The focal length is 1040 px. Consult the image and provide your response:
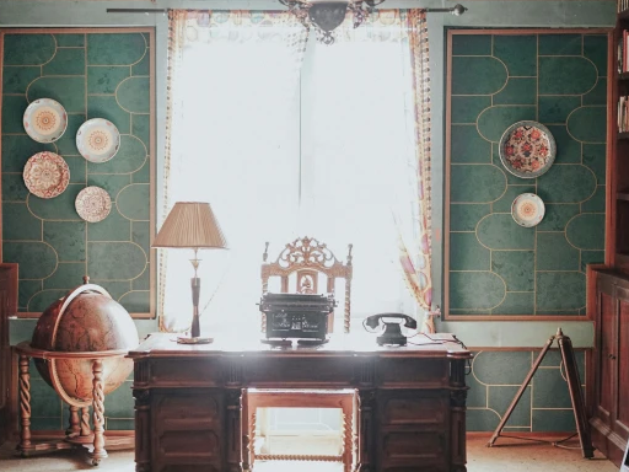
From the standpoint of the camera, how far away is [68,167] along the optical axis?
7.14 meters

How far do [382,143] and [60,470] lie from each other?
119 inches

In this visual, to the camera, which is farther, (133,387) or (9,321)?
(9,321)

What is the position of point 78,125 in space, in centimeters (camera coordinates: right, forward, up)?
(-163, 715, 76)

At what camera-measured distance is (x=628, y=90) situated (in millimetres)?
7187

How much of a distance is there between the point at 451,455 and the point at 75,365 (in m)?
2.50

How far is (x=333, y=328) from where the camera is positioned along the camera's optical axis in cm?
655

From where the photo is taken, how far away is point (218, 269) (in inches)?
278

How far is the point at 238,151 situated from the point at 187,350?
2.20m

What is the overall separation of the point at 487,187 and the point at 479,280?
648 mm

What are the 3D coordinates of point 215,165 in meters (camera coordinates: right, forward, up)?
(-0.67, 7.09, 0.48)

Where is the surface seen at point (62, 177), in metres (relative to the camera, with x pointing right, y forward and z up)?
(-1.74, 7.13, 0.40)

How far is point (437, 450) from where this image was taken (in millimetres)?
5276

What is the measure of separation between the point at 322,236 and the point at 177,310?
1119 millimetres

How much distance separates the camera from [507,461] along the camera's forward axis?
6.59 metres

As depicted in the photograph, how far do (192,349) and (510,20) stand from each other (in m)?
3.37

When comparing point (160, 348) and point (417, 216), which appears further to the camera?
point (417, 216)

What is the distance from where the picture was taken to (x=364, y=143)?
7.18m

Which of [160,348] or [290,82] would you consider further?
[290,82]

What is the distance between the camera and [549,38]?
23.6 ft

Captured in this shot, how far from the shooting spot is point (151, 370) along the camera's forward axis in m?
5.25
